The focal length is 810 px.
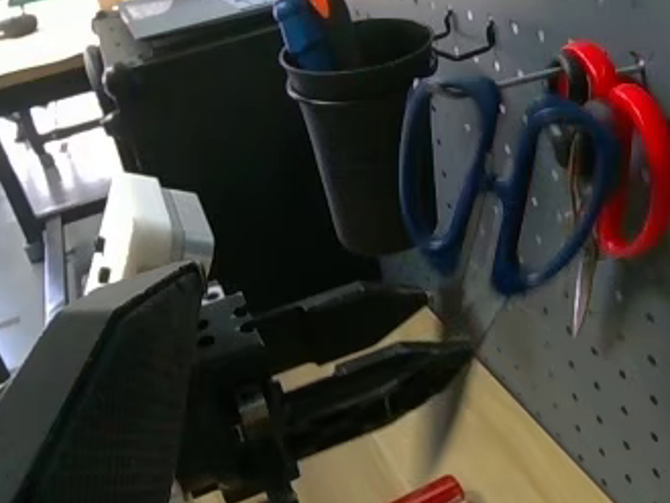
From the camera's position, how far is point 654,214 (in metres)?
0.318

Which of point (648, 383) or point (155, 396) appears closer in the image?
point (155, 396)

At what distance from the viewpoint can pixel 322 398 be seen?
1.012 ft

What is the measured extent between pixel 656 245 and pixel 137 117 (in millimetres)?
606

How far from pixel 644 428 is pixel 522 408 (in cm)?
14.2

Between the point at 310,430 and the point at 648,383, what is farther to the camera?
the point at 648,383

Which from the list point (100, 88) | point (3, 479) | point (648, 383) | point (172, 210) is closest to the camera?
point (3, 479)

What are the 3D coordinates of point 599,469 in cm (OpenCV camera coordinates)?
(15.5, 12.7, 46.3)

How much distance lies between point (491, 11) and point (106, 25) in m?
0.741

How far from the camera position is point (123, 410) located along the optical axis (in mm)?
81

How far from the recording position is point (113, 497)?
0.079 meters

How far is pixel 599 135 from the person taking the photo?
31.5 cm

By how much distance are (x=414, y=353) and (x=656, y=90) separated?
142 mm

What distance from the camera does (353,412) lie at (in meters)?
0.310

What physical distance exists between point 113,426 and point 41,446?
1.1cm

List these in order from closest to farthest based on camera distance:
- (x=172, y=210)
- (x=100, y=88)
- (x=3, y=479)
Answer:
(x=3, y=479) → (x=172, y=210) → (x=100, y=88)

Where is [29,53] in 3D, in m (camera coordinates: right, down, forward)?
(-0.458, -0.298, 1.218)

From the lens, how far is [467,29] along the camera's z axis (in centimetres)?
45.0

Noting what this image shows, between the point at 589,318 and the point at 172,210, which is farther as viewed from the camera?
the point at 589,318

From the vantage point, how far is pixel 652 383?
0.384 m

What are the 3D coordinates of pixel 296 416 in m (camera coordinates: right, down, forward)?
(-0.014, 0.062, 0.305)

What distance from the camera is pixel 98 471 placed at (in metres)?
0.076

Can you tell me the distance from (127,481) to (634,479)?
408 mm
